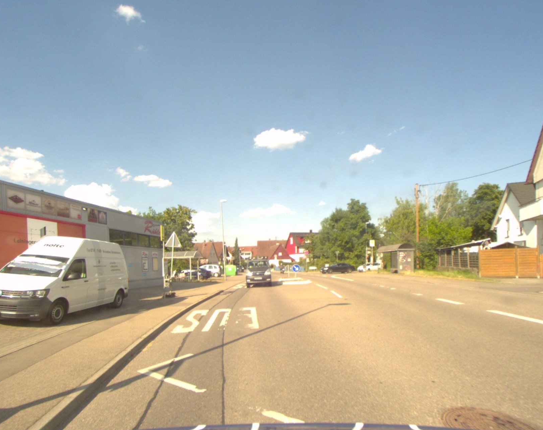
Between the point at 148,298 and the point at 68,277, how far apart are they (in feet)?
21.0

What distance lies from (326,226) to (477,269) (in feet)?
114

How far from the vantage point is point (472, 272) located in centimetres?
2083

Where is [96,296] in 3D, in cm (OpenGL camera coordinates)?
(-559, -256, -913)

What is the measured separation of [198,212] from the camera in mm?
54248

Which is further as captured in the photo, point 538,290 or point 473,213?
point 473,213

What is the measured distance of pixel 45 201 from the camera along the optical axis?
13031 mm

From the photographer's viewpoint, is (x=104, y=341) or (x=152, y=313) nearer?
(x=104, y=341)

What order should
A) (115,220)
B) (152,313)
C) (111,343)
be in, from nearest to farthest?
(111,343)
(152,313)
(115,220)

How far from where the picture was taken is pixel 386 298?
12.0m

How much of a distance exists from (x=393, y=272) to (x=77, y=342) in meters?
25.2

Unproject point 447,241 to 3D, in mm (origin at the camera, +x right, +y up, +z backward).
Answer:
(16537, -2760, -29814)

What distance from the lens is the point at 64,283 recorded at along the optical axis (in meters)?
7.72

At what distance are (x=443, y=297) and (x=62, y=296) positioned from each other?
41.8 ft

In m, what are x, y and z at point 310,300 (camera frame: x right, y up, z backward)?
(1.59, -3.55, -12.26)

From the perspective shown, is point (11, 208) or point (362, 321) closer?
point (362, 321)

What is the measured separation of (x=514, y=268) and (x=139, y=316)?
2178 cm

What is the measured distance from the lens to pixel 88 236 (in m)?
15.2

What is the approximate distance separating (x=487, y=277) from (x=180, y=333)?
18177 millimetres

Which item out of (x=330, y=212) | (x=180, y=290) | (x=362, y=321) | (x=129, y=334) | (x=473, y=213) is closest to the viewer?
(x=129, y=334)

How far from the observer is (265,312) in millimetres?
10266

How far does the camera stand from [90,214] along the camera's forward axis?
15558 millimetres

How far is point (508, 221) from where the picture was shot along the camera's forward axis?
39.9 meters
